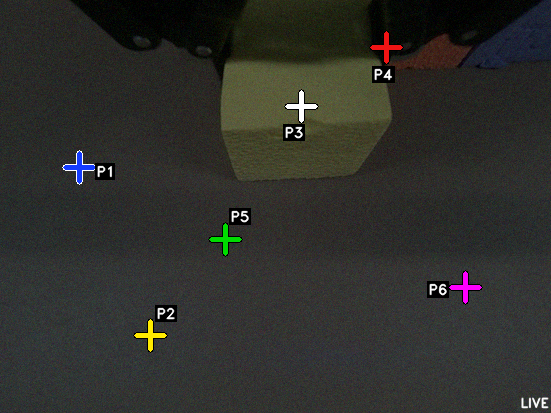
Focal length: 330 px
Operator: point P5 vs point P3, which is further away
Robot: point P5
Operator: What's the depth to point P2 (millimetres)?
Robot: 152 millimeters
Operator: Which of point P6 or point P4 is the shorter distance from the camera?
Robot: point P4
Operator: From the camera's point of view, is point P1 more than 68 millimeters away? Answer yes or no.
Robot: yes
